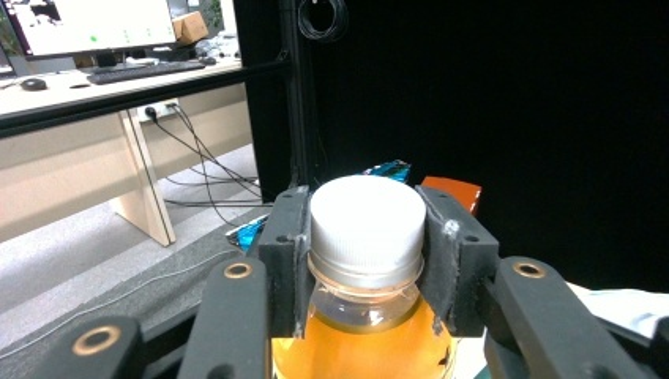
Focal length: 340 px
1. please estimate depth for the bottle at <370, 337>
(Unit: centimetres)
8.9
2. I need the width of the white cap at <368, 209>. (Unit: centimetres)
2.8
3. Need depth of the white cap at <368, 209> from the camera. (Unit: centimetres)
9.1
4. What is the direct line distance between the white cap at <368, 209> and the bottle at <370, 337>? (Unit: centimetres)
3.3
